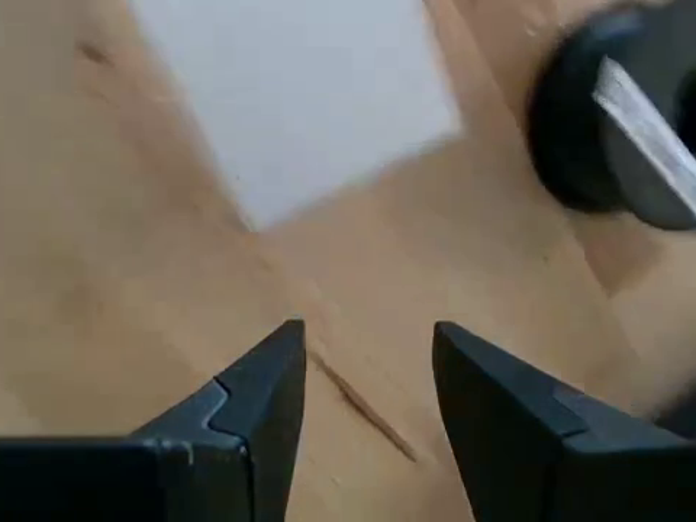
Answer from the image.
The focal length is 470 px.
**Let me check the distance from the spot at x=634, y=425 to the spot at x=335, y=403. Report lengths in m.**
About 0.115 metres.

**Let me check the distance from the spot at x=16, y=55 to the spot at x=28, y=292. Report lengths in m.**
About 0.064 metres.

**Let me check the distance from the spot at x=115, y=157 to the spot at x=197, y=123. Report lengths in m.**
About 0.025 metres.

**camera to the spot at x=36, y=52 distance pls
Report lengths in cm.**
About 11.6 centimetres.

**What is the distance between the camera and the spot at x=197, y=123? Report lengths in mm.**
About 130 millimetres.

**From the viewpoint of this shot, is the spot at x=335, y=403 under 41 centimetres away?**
Yes.

